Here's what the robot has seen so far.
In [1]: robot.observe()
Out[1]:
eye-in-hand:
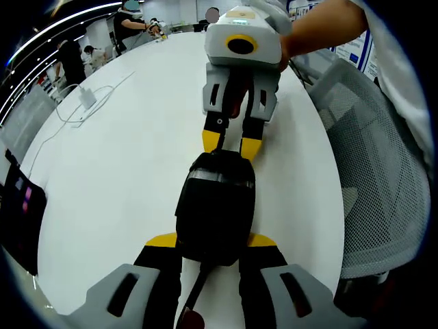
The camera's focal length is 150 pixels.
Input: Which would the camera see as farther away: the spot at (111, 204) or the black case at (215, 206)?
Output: spot at (111, 204)
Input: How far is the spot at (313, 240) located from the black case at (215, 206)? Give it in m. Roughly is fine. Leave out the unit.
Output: 0.16
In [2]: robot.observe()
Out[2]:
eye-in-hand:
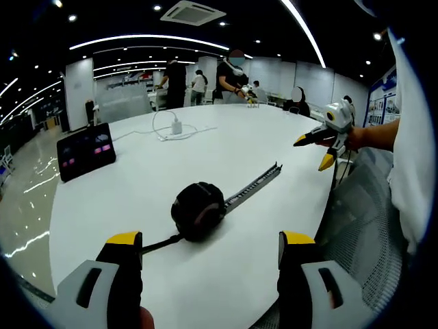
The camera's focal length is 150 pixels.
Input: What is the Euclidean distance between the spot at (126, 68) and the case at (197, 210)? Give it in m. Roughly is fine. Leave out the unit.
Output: 7.06
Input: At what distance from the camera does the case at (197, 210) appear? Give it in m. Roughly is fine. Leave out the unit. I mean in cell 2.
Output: 0.19
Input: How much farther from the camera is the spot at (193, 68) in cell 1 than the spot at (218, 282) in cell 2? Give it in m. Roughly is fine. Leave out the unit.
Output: 0.21
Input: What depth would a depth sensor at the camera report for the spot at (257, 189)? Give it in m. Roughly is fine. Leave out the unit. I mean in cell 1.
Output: 0.17
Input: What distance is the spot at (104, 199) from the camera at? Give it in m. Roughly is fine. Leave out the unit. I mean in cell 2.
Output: 0.27
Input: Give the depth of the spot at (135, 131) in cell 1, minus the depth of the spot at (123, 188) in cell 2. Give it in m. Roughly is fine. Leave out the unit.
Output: -0.09
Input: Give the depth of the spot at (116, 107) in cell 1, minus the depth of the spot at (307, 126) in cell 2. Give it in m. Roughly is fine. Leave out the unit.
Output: -0.76
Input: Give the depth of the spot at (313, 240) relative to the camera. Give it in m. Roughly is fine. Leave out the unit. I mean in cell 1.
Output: 0.13
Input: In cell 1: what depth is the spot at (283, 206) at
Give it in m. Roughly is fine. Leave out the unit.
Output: 0.16
